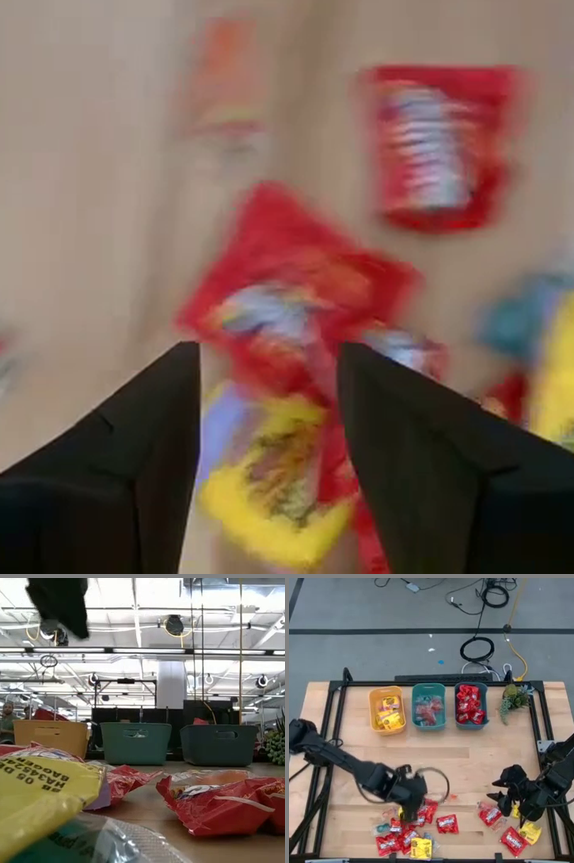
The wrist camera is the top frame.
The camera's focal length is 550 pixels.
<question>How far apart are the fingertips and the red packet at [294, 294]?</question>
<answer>It's 4.5in.</answer>
